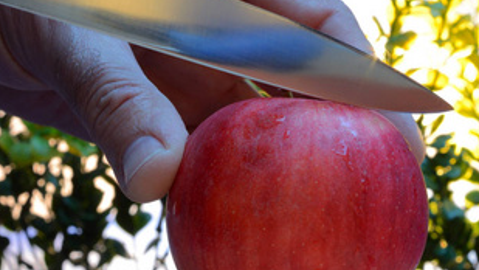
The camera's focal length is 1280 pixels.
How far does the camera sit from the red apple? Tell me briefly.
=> Estimated at 380 mm.
